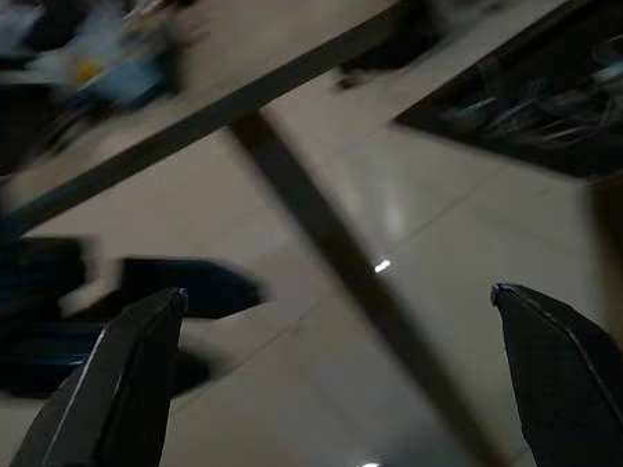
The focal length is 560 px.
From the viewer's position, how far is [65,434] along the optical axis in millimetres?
64

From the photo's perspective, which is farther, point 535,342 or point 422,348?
point 422,348

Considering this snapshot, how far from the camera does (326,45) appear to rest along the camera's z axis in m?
0.416

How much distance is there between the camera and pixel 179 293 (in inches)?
3.86

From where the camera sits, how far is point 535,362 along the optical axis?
0.091 meters

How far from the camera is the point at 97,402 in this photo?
0.068m

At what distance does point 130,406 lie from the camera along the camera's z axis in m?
0.072

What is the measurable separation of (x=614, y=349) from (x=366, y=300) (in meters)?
0.476

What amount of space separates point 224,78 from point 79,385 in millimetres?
406

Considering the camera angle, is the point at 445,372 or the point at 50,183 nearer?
the point at 50,183

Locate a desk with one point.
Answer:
[202,67]

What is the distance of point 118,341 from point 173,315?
0.64 inches

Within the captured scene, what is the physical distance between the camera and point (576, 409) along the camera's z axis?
78 mm

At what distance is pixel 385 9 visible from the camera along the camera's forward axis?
1.365 feet

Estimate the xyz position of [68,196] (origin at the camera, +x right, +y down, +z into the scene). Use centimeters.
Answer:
(-18.0, -2.8, 41.3)

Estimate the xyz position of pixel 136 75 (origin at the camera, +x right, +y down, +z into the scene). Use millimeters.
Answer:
(-153, -138, 485)

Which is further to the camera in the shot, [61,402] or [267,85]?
[267,85]

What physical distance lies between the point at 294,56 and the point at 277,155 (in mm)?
95
